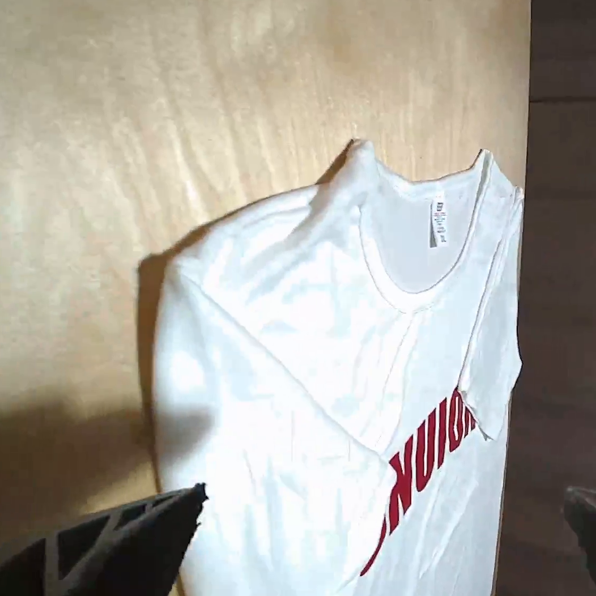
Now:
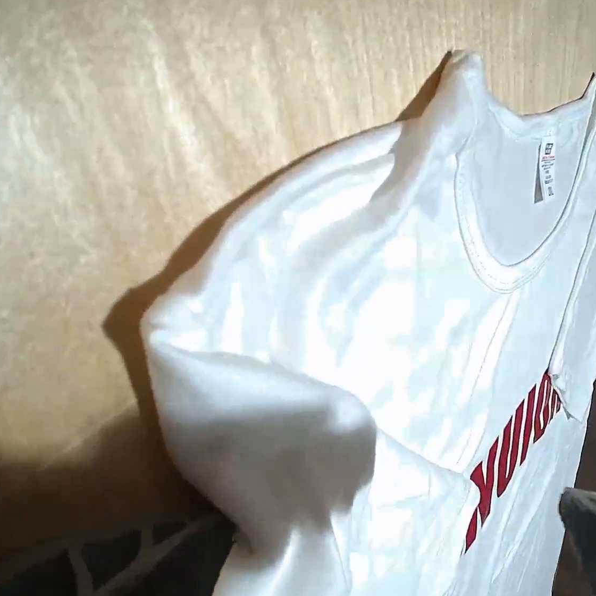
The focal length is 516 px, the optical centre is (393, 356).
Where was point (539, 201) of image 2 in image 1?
[434, 246]
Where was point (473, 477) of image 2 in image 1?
[391, 463]
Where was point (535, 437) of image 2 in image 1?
[450, 446]
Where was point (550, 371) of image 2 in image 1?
[459, 388]
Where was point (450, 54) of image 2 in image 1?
[352, 141]
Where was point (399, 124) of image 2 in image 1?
[316, 186]
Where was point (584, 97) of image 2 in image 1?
[472, 168]
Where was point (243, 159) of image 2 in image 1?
[219, 202]
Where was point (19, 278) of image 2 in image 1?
[100, 255]
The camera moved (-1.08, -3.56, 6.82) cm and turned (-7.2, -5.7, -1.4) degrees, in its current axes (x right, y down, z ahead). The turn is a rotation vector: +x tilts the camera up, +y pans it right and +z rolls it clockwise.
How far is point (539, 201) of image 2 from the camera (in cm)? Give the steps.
Match in image 1: (434, 246)
Lens distortion: small
Corrected for the turn = (434, 246) rotated by (7.2, 5.7, 1.4) degrees = (492, 176)
Shift in x = 492 - 539 = -47 px
Pixels from centre = 492 - 393 = 99 px
Depth = (focal length · move right - pixels from centre · move ahead) / shift = (516 · (-1.08) - 99 · 6.82) / (-47) = (-557.28 - 675.18) / (-47) = -1232.46 / (-47) = 26.2 cm
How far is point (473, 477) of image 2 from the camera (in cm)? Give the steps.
Match in image 1: (391, 463)
Lens distortion: small
Corrected for the turn = (391, 463) rotated by (7.2, 5.7, 1.4) degrees = (440, 398)
Shift in y = 398 - 477 = -79 px
Pixels from centre = 398 - 356 = 42 px
Depth = (focal length · move down - pixels from centre · move ahead) / shift = (516 · (-3.56) - 42 · 6.82) / (-79) = (-1836.96 - 286.44) / (-79) = -2123.4 / (-79) = 26.9 cm
